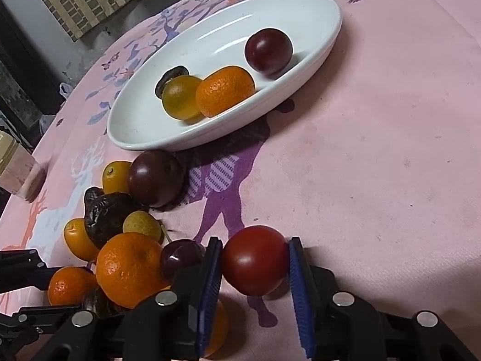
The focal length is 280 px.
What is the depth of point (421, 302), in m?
0.09
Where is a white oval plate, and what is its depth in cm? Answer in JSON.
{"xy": [323, 13], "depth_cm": 23.1}
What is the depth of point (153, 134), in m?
0.25
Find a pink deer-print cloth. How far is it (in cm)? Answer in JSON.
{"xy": [437, 160], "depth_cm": 12.5}
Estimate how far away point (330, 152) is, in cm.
16.2
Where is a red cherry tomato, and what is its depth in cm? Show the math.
Pixel: (256, 260)
Edge pixels: (255, 225), (255, 297)
Size in pixels = 297 - 225 = 72 px
Actual size ~ 3.1 cm
Distance = focal length * actual size / size in pixels = 280 * 3.1 / 72 = 12.1 cm
